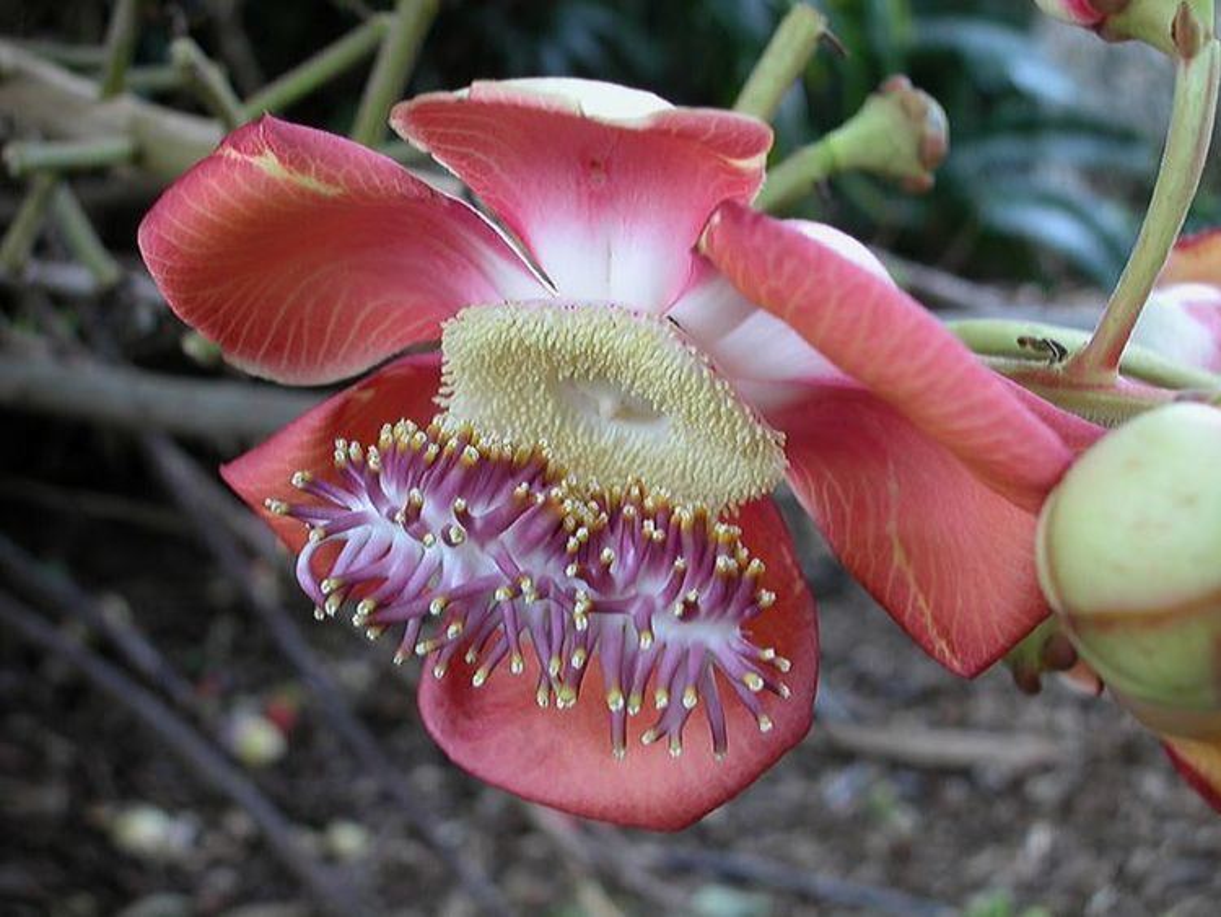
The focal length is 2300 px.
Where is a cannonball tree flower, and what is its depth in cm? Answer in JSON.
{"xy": [603, 432], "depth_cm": 21.9}
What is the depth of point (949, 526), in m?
0.205
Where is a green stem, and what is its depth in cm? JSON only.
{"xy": [319, 67], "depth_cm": 28.8}
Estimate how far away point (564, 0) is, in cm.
74.3
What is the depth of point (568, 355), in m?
0.214
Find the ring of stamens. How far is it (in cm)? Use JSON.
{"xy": [536, 577], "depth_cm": 21.0}
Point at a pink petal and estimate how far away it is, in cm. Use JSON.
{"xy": [319, 254], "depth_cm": 21.5}
